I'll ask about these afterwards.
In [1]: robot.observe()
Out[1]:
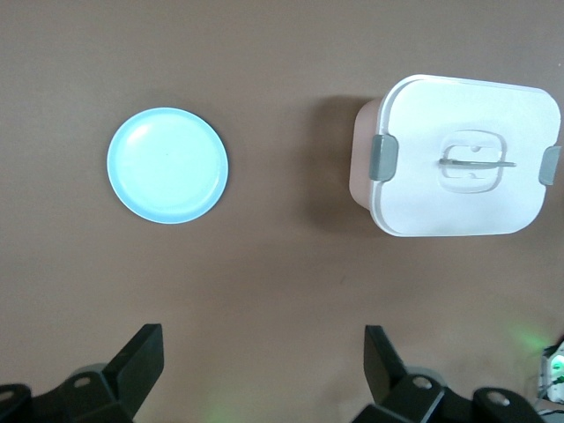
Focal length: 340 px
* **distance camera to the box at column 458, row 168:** 52 centimeters
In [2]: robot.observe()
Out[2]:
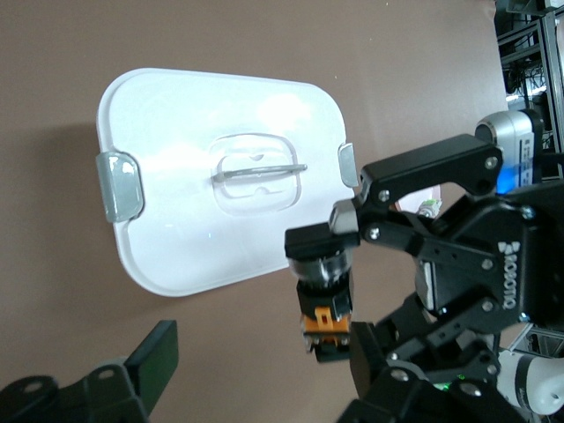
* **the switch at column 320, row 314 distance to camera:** 19 centimeters
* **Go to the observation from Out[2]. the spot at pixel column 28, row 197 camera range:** 40 centimeters
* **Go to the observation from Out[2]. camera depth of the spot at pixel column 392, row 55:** 83 centimeters
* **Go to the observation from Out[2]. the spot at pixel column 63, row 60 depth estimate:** 43 centimeters
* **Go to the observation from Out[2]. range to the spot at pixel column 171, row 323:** 15 centimeters
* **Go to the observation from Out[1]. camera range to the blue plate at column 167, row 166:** 56 centimeters
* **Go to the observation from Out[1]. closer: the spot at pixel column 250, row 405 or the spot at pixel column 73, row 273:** The spot at pixel column 73, row 273
